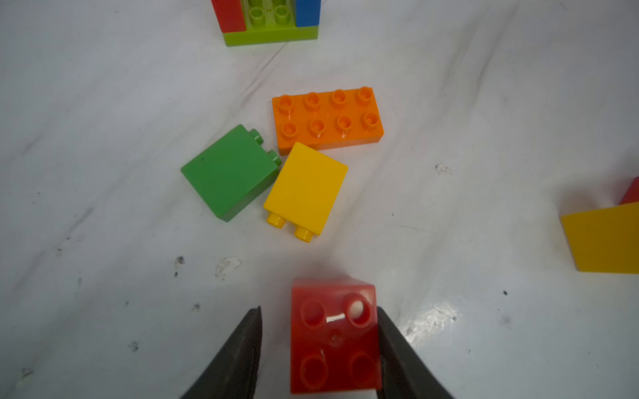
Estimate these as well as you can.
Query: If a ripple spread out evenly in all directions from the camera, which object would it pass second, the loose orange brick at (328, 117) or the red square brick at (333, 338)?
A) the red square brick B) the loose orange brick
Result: B
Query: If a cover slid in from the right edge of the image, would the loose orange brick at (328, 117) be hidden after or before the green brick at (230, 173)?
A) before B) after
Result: A
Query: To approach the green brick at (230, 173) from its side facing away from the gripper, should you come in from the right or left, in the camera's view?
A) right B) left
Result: B
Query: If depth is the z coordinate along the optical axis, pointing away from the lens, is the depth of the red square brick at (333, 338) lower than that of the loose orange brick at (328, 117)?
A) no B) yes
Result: B
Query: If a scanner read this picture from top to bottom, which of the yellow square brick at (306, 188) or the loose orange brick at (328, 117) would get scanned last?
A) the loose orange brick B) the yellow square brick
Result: B
